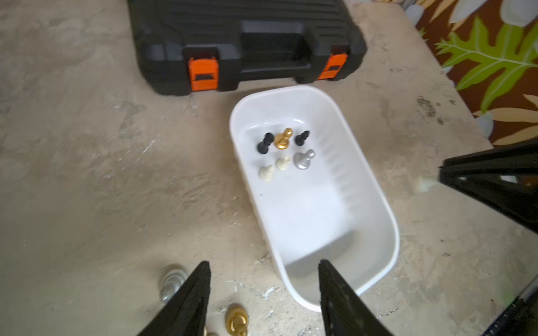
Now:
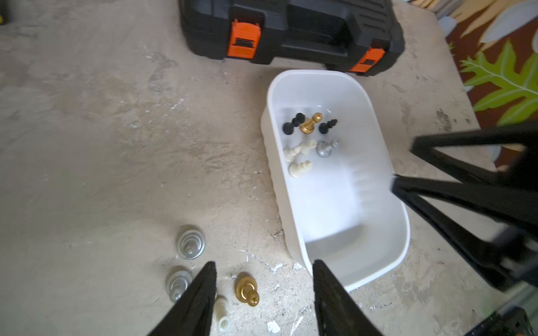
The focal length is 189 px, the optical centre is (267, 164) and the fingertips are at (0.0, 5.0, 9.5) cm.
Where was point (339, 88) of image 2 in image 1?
[303, 101]
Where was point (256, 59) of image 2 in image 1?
[221, 88]
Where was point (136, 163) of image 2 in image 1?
[113, 212]
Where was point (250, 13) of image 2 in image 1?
[204, 50]
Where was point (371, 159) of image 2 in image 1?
[350, 162]
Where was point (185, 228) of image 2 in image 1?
[167, 269]
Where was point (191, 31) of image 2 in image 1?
[151, 77]
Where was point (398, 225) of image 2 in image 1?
[386, 225]
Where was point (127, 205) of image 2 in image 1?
[107, 256]
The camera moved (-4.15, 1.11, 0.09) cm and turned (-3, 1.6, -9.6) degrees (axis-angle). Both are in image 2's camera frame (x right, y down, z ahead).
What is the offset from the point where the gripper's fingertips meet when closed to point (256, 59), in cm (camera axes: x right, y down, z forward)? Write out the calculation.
Match in image 1: (221, 88)
Lens distortion: small
With the camera's turn undone = (221, 88) rotated by (3, -1.6, 9.6) degrees = (229, 68)
Shift in x = 229 − 256 = -27 px
Pixels from centre = 229 − 267 = -38 px
Depth = (focal length × move right − pixels from centre × move ahead) ÷ shift = (189 × (-4.15) − (-38) × 0.09) ÷ (-27) = (-784.35 − (-3.42)) ÷ (-27) = -780.93 ÷ (-27) = 28.9 cm
Right of the camera ≈ -1.7 cm
Down from the camera ≈ -15.2 cm
From the fingertips = (right, down, depth) − fingertips = (-1.7, -15.2, 28.9) − (0.0, 5.0, 9.5) = (-1.7, -20.2, 19.4) cm
Would closing now pinch that exact spot? no
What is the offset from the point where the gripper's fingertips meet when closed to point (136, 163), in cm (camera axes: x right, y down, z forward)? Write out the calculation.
Match in image 1: (113, 212)
Lens distortion: small
With the camera's turn undone = (113, 212) rotated by (3, -1.6, 9.6) degrees = (100, 176)
Shift in x = 100 − 136 = -36 px
Pixels from centre = 100 − 267 = -167 px
Depth = (focal length × move right − pixels from centre × move ahead) ÷ shift = (189 × (-4.15) − (-167) × 0.09) ÷ (-36) = (-784.35 − (-15.03)) ÷ (-36) = -769.32 ÷ (-36) = 21.4 cm
Right of the camera = (x − centre x) × depth ÷ focal length = (136 − 267) × 21.4 ÷ 189 = -14.8 cm
Down from the camera = (y − centre y) × depth ÷ focal length = (163 − 164) × 21.4 ÷ 189 = -0.1 cm
From the fingertips = (right, down, depth) − fingertips = (-14.8, -0.1, 21.4) − (0.0, 5.0, 9.5) = (-14.8, -5.1, 11.9) cm
Would closing now pinch that exact spot? no
